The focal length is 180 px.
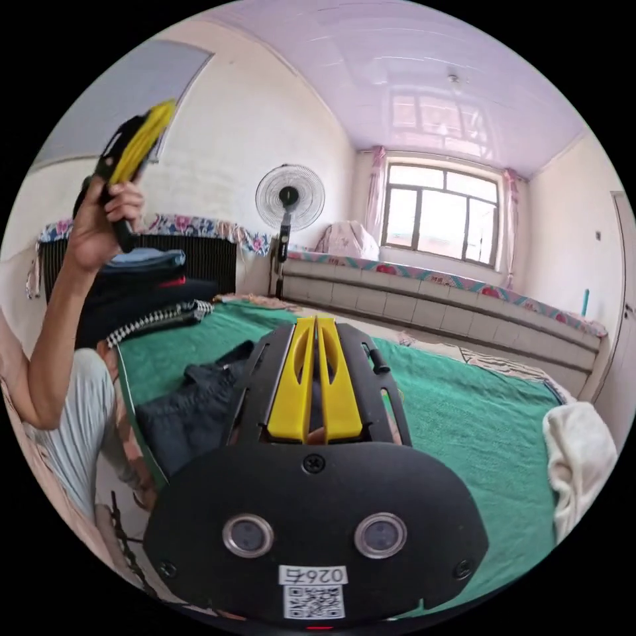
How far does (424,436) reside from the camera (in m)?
0.484

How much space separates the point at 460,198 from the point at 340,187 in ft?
10.985

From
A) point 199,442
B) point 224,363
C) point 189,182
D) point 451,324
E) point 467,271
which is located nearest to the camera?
point 199,442

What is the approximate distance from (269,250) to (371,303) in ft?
5.964

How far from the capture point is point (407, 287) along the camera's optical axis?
2160mm

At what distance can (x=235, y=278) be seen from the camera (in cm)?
231.1

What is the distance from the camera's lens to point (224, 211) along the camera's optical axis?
1.966 m

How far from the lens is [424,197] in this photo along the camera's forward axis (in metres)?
3.912

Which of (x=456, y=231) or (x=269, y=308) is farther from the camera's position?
(x=456, y=231)

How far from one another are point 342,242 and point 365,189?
2247mm

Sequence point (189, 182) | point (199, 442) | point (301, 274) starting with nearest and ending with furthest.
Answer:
point (199, 442) < point (189, 182) < point (301, 274)

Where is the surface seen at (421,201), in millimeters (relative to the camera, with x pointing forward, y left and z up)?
(3996, -2932, 3429)

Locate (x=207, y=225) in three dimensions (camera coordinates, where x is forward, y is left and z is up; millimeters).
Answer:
(1717, 1224, 1122)

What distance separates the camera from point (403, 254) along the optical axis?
457.5 cm

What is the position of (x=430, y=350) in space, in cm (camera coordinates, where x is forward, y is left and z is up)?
(115.7, -81.0, -18.1)

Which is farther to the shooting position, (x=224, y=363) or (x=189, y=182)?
(x=189, y=182)

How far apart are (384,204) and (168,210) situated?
5188 mm

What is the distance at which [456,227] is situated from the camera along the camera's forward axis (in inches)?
148.40

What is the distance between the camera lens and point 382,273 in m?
2.265

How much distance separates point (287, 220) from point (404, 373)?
220.4 centimetres

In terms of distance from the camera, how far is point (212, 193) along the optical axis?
1742 mm

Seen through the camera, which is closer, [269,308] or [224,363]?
[224,363]

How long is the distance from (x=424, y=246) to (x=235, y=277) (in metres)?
4.810
